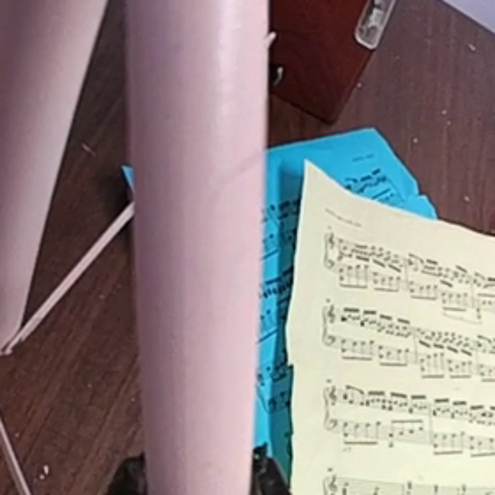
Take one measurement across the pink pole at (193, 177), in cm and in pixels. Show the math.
Real size ≈ 1.2 cm
Edges: (137, 177), (264, 177)
Apparent size = 264 − 137 = 127 px
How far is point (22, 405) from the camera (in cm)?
22.9
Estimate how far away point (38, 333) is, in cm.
25.1
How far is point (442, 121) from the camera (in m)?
0.457
